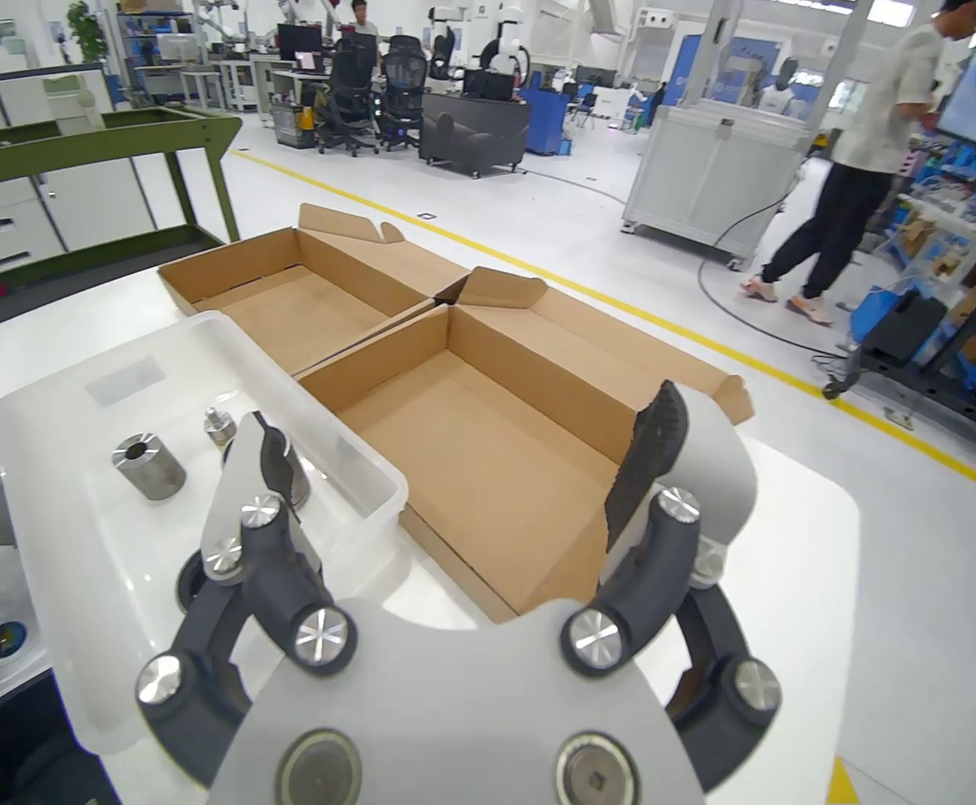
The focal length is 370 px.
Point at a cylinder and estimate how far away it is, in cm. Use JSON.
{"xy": [148, 465], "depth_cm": 29.1}
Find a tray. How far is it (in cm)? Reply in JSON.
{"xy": [367, 462], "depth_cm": 26.5}
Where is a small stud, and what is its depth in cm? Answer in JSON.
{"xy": [220, 424], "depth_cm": 32.6}
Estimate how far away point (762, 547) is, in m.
0.35
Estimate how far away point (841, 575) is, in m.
0.33
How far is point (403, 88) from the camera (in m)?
3.70
